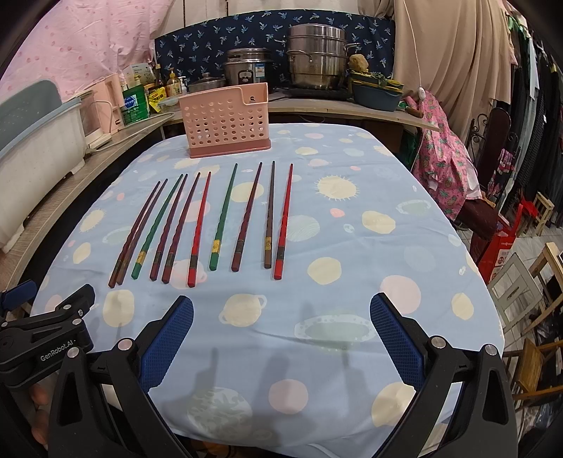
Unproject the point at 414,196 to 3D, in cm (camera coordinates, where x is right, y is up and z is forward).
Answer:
(21.5, 6.6, 30.8)

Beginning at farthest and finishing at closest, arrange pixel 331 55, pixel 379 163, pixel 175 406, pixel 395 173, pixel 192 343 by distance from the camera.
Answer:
pixel 331 55
pixel 379 163
pixel 395 173
pixel 192 343
pixel 175 406

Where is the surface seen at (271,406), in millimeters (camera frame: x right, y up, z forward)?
(-9, -126, 126)

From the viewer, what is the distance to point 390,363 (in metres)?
0.143

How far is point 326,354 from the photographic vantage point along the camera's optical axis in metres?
0.155

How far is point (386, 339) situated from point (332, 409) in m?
0.085

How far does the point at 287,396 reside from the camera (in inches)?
5.19

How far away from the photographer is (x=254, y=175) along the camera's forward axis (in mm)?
359

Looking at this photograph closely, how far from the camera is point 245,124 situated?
1.319 ft

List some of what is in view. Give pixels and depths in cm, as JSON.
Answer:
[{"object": "pink perforated utensil holder", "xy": [227, 122], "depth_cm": 39.0}, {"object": "blue basin", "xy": [377, 95], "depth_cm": 67.4}, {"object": "blue patterned tablecloth", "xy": [352, 247], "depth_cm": 23.6}]

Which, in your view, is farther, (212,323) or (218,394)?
(212,323)

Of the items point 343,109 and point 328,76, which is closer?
point 343,109

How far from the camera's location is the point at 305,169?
14.46 inches

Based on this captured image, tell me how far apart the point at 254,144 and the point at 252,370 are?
41.8 cm

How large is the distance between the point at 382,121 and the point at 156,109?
106.7 cm

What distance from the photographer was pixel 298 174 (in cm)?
35.3

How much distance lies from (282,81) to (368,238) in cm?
124.6

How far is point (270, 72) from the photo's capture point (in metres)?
0.844
